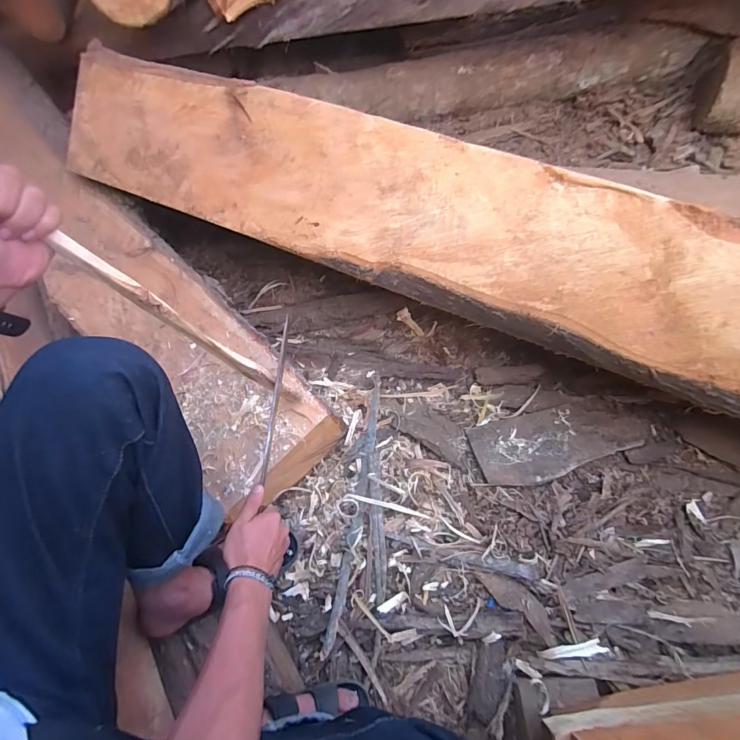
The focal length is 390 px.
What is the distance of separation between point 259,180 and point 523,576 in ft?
3.009

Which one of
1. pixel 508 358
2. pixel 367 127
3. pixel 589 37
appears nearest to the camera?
pixel 367 127

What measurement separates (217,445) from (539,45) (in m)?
1.402

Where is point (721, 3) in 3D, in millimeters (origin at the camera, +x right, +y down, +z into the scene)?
(889, -923, 1072)

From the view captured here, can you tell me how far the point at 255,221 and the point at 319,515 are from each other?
62.7cm

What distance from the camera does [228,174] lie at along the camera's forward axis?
2.698ft

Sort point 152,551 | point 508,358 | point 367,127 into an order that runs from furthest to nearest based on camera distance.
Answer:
point 508,358, point 367,127, point 152,551

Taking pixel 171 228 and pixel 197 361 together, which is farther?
pixel 171 228

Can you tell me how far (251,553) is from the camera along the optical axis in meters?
0.465

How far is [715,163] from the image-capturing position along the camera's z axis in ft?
3.813

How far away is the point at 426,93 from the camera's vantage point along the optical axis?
1.256 meters

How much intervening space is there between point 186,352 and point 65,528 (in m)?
0.477

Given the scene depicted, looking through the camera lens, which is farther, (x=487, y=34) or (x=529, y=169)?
(x=487, y=34)

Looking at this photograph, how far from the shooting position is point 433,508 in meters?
0.795

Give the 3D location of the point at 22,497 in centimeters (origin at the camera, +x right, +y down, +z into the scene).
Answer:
(-30.4, 11.3, 32.9)

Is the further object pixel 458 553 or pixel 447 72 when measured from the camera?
pixel 447 72

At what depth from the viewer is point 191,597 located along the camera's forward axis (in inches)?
22.34

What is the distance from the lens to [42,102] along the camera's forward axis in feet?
3.856

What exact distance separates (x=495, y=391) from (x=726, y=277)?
43.4 cm

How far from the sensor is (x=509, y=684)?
2.065 feet

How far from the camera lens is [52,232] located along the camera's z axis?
1.112 feet

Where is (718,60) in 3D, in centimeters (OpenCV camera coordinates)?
(93.7, -83.0, 113.4)

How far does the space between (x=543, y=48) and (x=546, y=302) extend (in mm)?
947
